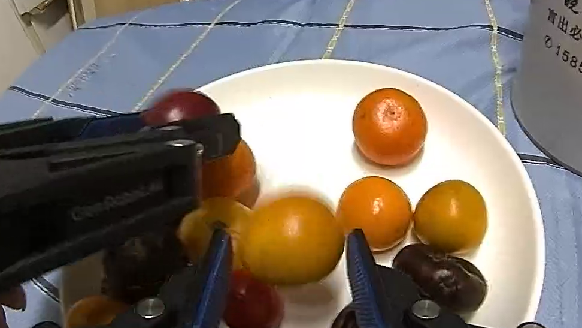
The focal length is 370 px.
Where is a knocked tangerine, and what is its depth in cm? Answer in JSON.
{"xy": [388, 126], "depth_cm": 20.2}
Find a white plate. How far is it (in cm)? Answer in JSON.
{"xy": [306, 110], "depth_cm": 26.0}
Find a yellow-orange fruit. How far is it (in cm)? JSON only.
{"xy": [293, 241], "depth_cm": 11.1}
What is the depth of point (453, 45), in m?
0.312
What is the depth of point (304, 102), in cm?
26.2
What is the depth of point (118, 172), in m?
0.073
